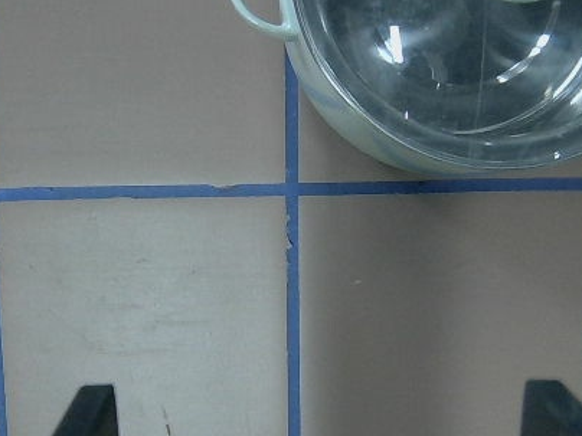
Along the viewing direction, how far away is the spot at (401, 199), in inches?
20.4 inches

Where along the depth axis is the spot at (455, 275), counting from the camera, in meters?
0.523 meters

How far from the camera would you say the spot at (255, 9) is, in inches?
20.0 inches

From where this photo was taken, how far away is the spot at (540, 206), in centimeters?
51.8 centimeters

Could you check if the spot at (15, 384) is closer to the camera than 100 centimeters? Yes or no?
Yes

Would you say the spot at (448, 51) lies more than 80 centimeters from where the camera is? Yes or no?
No

